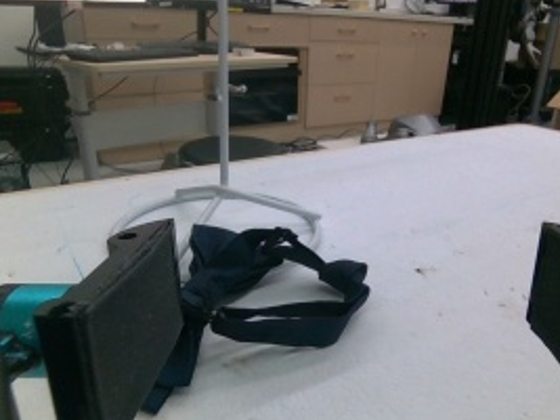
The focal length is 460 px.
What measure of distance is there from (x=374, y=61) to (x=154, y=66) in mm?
2325

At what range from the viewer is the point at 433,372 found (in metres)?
0.19

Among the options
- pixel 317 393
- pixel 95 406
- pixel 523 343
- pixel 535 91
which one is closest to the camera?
pixel 95 406

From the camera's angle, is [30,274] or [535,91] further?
[535,91]

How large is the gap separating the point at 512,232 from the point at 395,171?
0.508ft

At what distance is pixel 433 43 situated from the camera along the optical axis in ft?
11.80

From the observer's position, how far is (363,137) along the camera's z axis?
3331 millimetres

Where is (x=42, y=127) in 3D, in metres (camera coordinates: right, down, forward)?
(-1.338, -0.468, 2.685)

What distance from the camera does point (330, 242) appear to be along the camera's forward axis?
30.4cm

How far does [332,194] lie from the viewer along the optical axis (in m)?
0.39

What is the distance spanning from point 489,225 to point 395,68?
3422 millimetres

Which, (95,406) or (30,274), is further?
(30,274)

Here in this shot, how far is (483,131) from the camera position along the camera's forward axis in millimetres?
655

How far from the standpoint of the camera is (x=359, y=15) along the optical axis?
10.233 feet

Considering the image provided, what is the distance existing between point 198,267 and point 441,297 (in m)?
0.13

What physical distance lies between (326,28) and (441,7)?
117.9 cm

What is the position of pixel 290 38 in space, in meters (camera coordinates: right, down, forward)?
(0.073, -1.088, 2.936)

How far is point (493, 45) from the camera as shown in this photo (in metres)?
1.83

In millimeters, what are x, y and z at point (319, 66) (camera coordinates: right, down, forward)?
(278, -980, 3130)

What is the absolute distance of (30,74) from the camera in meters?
2.56

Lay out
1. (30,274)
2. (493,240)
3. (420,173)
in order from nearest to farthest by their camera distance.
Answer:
(30,274), (493,240), (420,173)

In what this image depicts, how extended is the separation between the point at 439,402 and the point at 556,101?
2566 mm

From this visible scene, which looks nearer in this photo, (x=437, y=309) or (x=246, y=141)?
(x=437, y=309)
